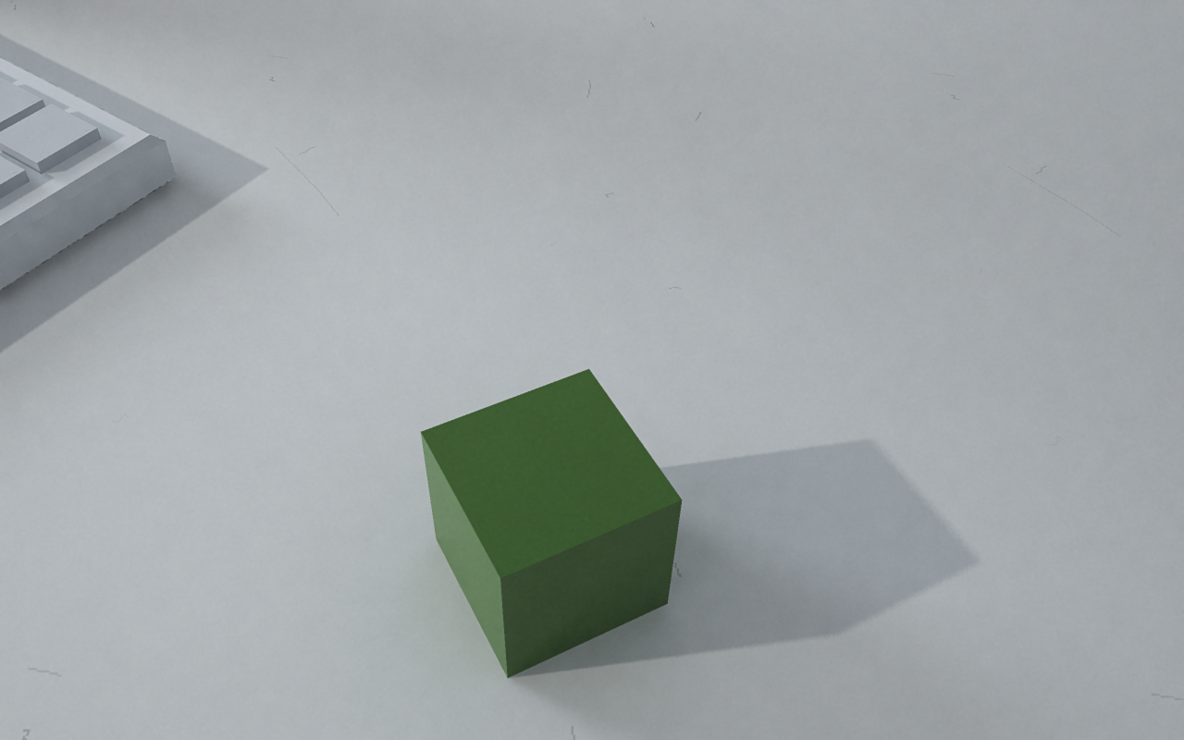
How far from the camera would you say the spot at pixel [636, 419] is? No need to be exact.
Approx. 22 cm.
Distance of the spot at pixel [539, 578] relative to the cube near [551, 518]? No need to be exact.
Approx. 1 cm.
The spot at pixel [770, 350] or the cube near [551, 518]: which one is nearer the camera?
The cube near [551, 518].
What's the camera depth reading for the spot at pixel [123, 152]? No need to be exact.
Approx. 25 cm.
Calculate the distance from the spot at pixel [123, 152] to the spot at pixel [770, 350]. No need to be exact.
Approx. 15 cm.
